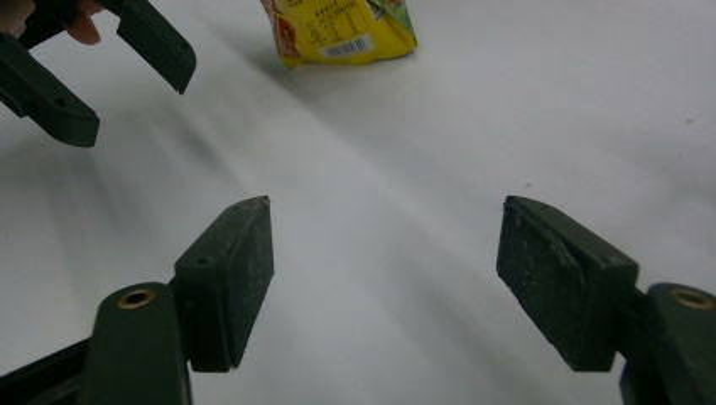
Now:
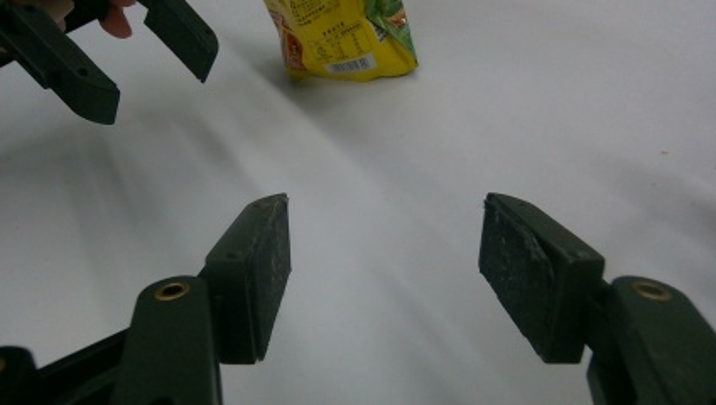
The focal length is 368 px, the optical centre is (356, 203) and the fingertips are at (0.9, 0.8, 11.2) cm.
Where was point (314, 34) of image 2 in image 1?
[307, 15]
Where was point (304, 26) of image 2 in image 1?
[295, 6]
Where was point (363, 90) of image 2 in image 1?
[361, 74]
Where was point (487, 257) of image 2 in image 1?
[506, 261]
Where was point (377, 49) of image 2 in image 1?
[373, 29]
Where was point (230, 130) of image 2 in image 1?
[216, 128]
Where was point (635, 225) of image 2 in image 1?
[662, 200]
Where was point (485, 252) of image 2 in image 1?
[504, 255]
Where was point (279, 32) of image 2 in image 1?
[270, 18]
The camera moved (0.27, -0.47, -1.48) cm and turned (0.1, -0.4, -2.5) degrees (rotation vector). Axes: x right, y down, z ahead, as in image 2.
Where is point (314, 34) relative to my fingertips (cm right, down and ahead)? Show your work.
Same point in image 1: (307, 15)
Lens distortion: small
Corrected for the turn = (307, 15) rotated by (-0.1, 0.4, 2.5) degrees = (318, 14)
Shift in y = 14 - 34 = -20 px
Pixels from centre = 14 - 203 = -189 px
Depth = (focal length * move down - pixels from centre * move ahead) / shift = (368 * (-0.47) - (-189) * (-1.48)) / (-20) = (-172.96 - 279.72) / (-20) = -452.68 / (-20) = 22.6 cm
Right of the camera = (x - centre x) * depth / focal length = (314 - 356) * 22.6 / 368 = -2.6 cm
Down from the camera = (y - centre y) * depth / focal length = (34 - 203) * 22.6 / 368 = -10.4 cm
Offset = (right, down, depth) - fingertips = (-2.6, -10.4, 22.6) - (0.9, 0.8, 11.2) = (-3.5, -11.2, 11.4) cm
Would the fingertips close on that exact spot? no
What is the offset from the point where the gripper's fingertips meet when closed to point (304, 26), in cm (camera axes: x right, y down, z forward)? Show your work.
Same point in image 1: (295, 6)
Lens distortion: small
Corrected for the turn = (295, 6) rotated by (-0.1, 0.4, 2.5) degrees = (306, 5)
Shift in y = 5 - 26 = -21 px
Pixels from centre = 5 - 203 = -198 px
Depth = (focal length * move down - pixels from centre * move ahead) / shift = (368 * (-0.47) - (-198) * (-1.48)) / (-21) = (-172.96 - 293.04) / (-21) = -466 / (-21) = 22.2 cm
Right of the camera = (x - centre x) * depth / focal length = (304 - 356) * 22.2 / 368 = -3.1 cm
Down from the camera = (y - centre y) * depth / focal length = (26 - 203) * 22.2 / 368 = -10.7 cm
Offset = (right, down, depth) - fingertips = (-3.1, -10.7, 22.2) - (0.9, 0.8, 11.2) = (-4.0, -11.5, 11.0) cm
Would the fingertips close on that exact spot? no
